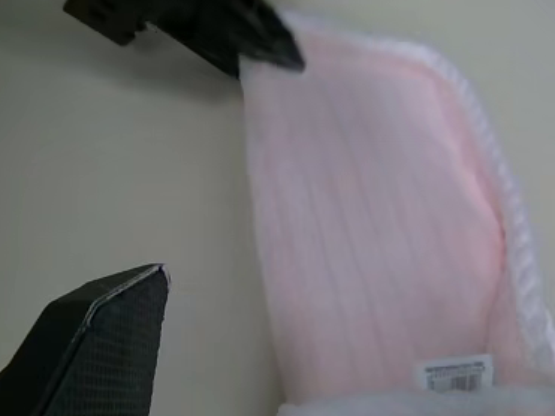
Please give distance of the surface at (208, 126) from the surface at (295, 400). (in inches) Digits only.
4.8
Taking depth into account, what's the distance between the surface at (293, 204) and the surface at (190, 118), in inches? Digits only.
2.3
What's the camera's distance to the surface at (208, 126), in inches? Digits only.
9.6
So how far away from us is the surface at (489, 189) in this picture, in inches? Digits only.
9.5
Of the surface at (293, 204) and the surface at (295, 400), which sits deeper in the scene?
surface at (293, 204)
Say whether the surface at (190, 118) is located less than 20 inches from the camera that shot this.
Yep.
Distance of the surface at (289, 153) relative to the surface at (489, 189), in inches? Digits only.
3.3
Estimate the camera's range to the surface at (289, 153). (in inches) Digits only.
9.5
